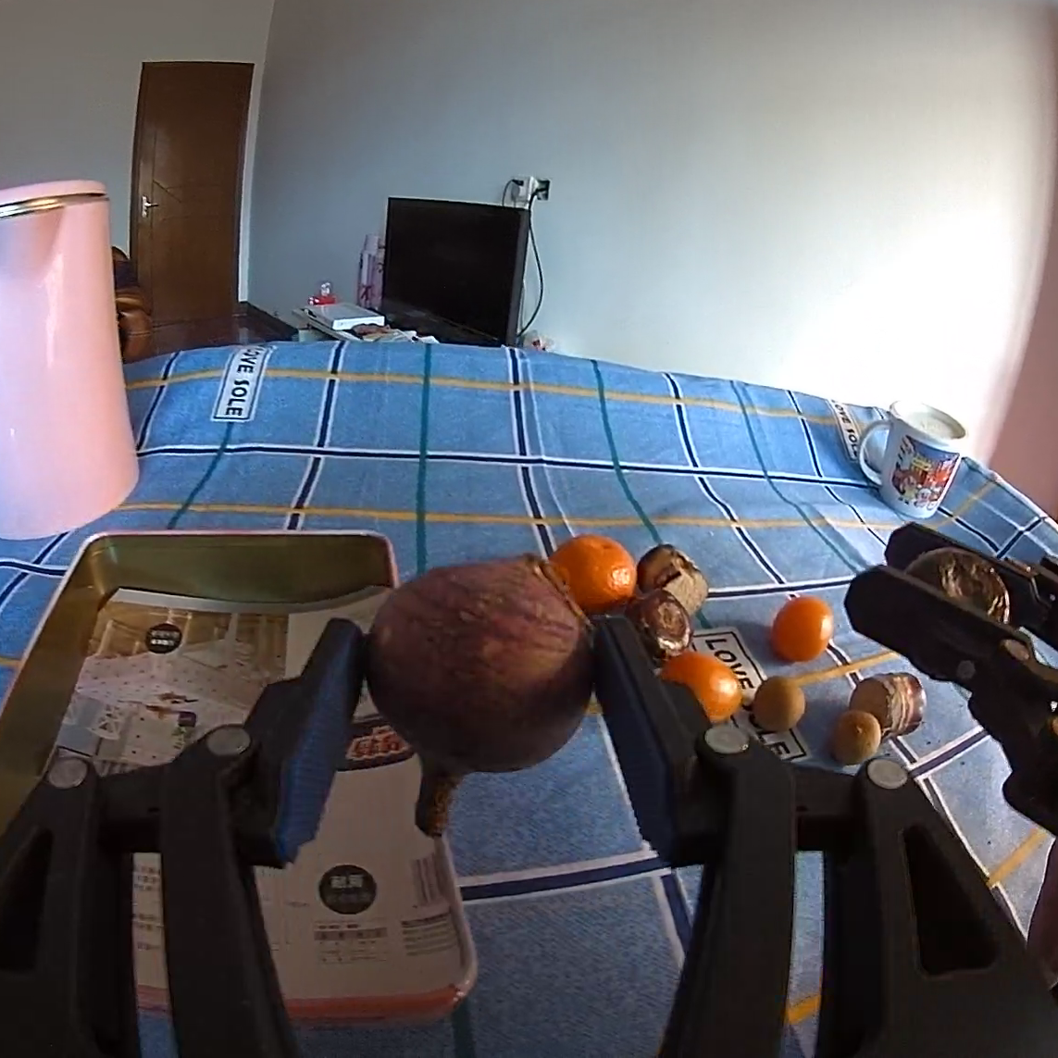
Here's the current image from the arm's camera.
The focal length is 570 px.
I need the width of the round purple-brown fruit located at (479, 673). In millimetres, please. 46 mm
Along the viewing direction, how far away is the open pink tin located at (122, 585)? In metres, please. 0.244 m
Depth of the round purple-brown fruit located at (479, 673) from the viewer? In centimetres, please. 10.3 cm
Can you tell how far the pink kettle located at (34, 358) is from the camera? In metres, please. 0.249 m
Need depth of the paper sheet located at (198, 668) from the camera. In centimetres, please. 22.3 cm
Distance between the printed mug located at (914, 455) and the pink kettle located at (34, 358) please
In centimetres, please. 71.3 cm
